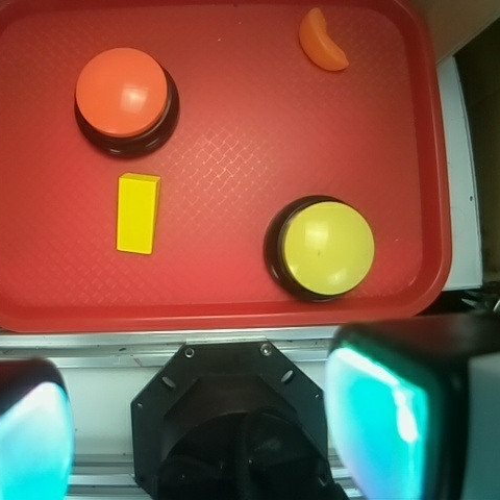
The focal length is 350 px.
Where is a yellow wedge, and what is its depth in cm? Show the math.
Pixel: (139, 213)
Edge pixels: (133, 252), (139, 175)
Apparent size = sqrt((139 - 133)^2 + (252 - 175)^2) = 77 px
Physical size ≈ 6.1 cm
Distance from the camera = focal length * physical size / apparent size = 350 * 6.1 / 77 = 27.7 cm
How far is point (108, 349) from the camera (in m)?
0.28
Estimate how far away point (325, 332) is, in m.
0.28
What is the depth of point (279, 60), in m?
0.29
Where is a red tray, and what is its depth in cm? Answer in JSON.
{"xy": [207, 301], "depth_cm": 28.3}
